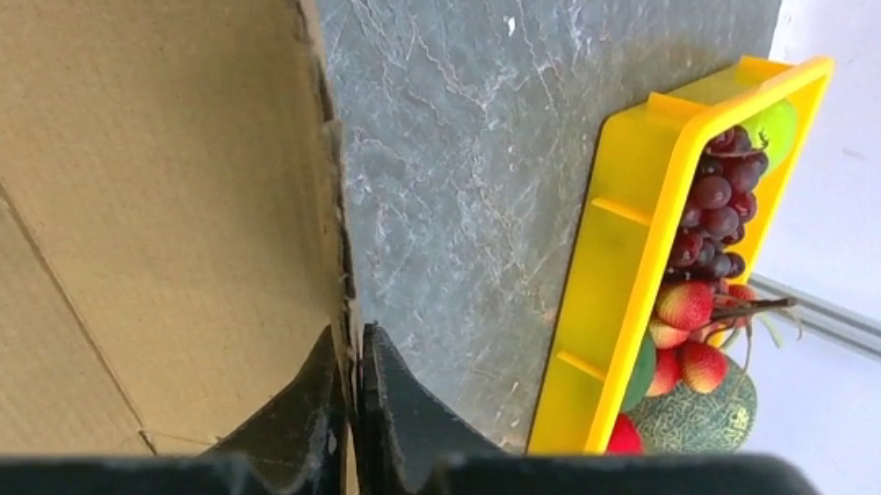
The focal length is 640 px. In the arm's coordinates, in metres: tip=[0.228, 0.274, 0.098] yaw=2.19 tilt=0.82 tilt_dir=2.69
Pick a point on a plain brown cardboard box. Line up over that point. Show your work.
Plain brown cardboard box: at (92, 193)
Going straight down, the gripper lands at: (168, 223)
Gap right in the image ≈ -0.021 m
Gap up in the image ≈ 0.016 m
Image right, in the arm's axes = (cos(yaw), sin(yaw)) = (cos(2.19), sin(2.19)) = (-0.580, 0.814)
Image up, in the arm's axes = (-sin(yaw), cos(yaw)) = (-0.814, -0.580)
Move = gap right × image right + gap up × image up = -0.021 × (-0.580, 0.814) + 0.016 × (-0.814, -0.580) = (-0.001, -0.026) m
New position = tip + move = (0.228, 0.274) + (-0.001, -0.026) = (0.227, 0.248) m
Distance to move = √((-0.001)² + (-0.026)²) = 0.026 m
Already lined up (within 0.02 m)? 0.026 ≥ 0.02, so no
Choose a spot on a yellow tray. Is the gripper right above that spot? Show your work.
Yellow tray: at (651, 144)
Going straight down, the gripper lands at: (168, 223)
Gap right in the image ≈ 0.278 m
Gap up in the image ≈ -0.032 m (as if seen from straight overhead; perspective puts the point's pixel above the landing spot)
Image right, in the arm's axes = (cos(yaw), sin(yaw)) = (cos(2.19), sin(2.19)) = (-0.580, 0.814)
Image up, in the arm's axes = (-sin(yaw), cos(yaw)) = (-0.814, -0.580)
Move = gap right × image right + gap up × image up = 0.278 × (-0.580, 0.814) + (-0.032) × (-0.814, -0.580) = (-0.135, 0.245) m
New position = tip + move = (0.228, 0.274) + (-0.135, 0.245) = (0.093, 0.519) m
Distance to move = √((-0.135)² + 0.245²) = 0.280 m
Lined up (within 0.02 m)? 0.280 ≥ 0.02, so no
